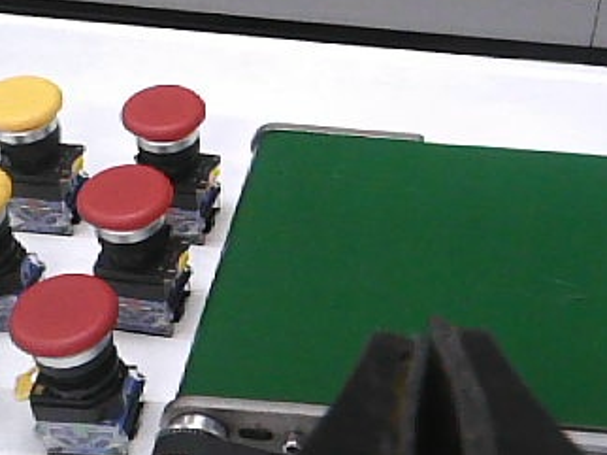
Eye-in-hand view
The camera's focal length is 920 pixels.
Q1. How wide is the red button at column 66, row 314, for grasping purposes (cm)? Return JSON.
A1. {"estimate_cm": 3.7}

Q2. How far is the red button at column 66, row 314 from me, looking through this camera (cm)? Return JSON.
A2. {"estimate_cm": 33.9}

